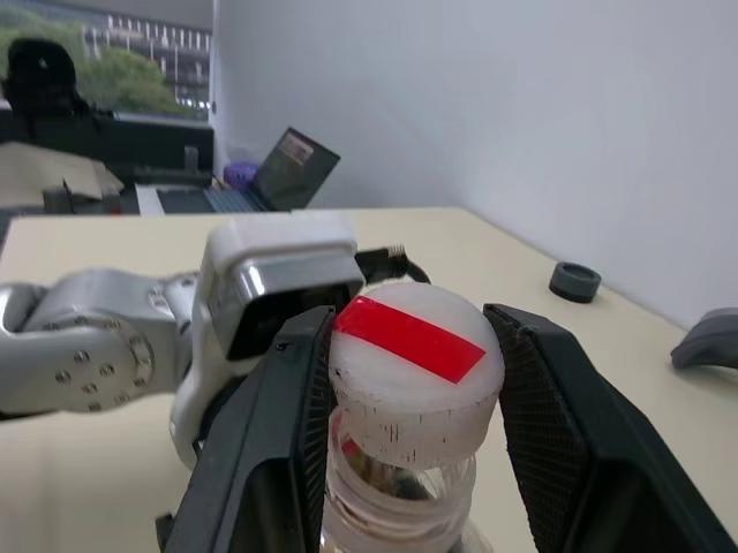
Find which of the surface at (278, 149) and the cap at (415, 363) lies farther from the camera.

the surface at (278, 149)

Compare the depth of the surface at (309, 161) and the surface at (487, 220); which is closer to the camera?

the surface at (487, 220)

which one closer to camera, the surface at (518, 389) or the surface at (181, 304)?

the surface at (518, 389)

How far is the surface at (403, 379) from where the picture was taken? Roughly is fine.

8 cm

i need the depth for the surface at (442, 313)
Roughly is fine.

9 cm

